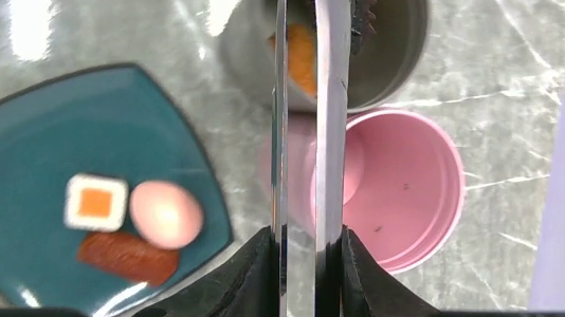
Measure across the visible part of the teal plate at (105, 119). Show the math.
True size ≈ 18.6 cm
Edge pixels: (38, 85), (131, 306)
Size in the image = √((131 - 38)² + (306 - 85)²) = 240 px
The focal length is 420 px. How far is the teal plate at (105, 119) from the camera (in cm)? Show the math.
Depth = focal length × true size / size in the image = 420 × 18.6 / 240 = 32.6 cm
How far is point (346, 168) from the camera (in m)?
0.395
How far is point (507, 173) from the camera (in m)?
0.479
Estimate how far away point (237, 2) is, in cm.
35.1
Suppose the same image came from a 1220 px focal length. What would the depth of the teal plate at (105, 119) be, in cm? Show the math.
Depth = focal length × true size / size in the image = 1220 × 18.6 / 240 = 94.5 cm
